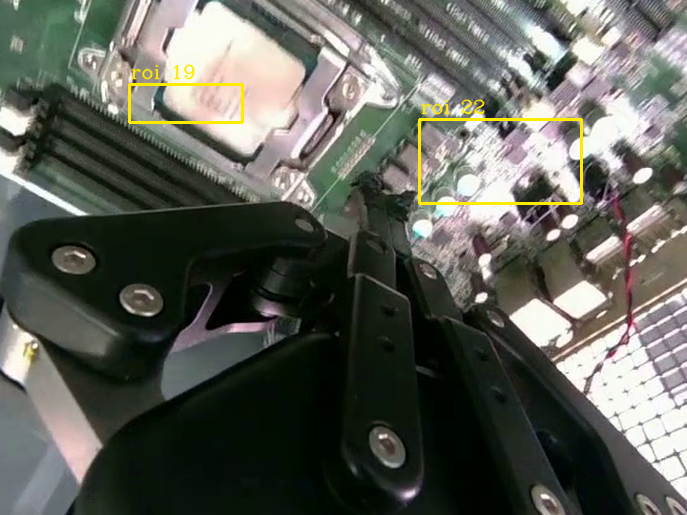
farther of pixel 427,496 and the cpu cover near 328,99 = the cpu cover near 328,99
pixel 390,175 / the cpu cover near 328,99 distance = 3.7 centimeters
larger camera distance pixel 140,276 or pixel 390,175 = pixel 390,175
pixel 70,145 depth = 19.2 centimeters
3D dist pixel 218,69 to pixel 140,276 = 11.1 centimeters
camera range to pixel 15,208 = 19.0 centimeters
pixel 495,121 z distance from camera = 16.0 centimeters
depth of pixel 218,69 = 16.2 centimeters
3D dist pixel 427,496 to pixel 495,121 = 12.8 centimeters
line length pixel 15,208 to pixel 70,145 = 3.4 centimeters
